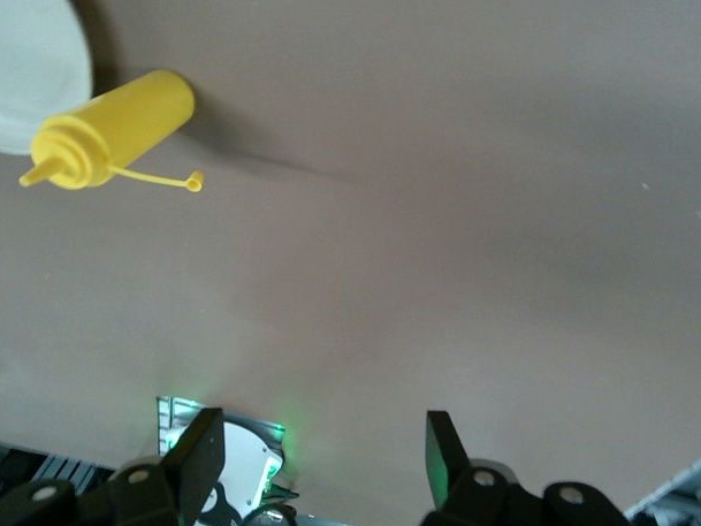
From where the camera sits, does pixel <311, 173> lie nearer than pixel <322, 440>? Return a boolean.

true

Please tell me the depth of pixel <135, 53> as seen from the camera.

approximately 0.38 meters

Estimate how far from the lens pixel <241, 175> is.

approximately 0.43 meters

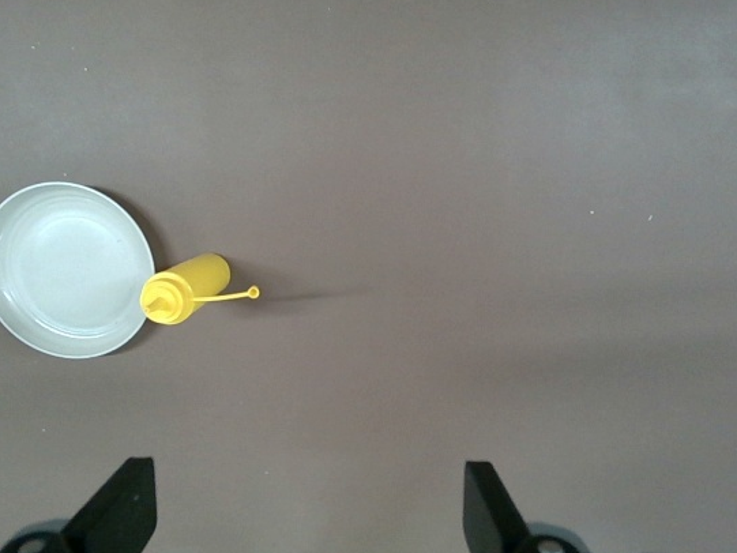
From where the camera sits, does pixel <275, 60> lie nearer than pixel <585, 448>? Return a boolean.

true

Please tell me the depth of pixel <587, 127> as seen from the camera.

approximately 0.57 meters

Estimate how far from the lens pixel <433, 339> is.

approximately 0.61 meters

